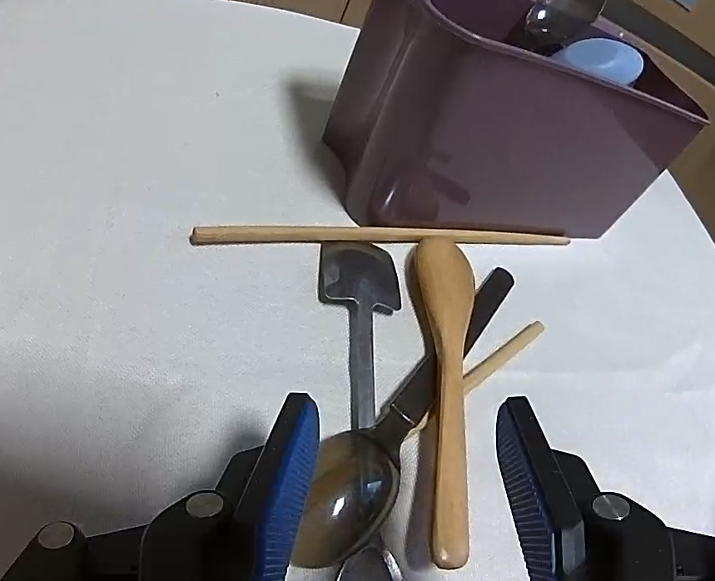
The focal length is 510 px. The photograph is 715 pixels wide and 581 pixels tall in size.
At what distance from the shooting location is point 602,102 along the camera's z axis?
19.1cm

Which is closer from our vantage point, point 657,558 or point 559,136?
point 657,558

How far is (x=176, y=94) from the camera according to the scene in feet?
0.811

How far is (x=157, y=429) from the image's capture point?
0.150 metres

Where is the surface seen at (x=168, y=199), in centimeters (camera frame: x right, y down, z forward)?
(-8.1, -3.8, 20.6)

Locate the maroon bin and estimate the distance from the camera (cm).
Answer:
(487, 144), 20.0 cm

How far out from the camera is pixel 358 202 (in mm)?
228

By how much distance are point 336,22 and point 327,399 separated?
30.3 cm

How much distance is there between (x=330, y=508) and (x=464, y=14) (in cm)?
22.2

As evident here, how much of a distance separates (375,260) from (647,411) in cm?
15.6

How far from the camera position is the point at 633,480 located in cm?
19.4

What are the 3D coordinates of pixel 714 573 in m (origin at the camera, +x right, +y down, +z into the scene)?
(0.056, 0.047, 0.059)

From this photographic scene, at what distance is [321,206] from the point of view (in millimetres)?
233

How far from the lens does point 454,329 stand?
203mm

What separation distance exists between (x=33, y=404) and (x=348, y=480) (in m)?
0.104

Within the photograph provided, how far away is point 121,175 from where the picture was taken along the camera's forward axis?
204 millimetres

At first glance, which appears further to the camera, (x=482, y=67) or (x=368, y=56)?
(x=368, y=56)

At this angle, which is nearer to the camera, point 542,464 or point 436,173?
point 542,464
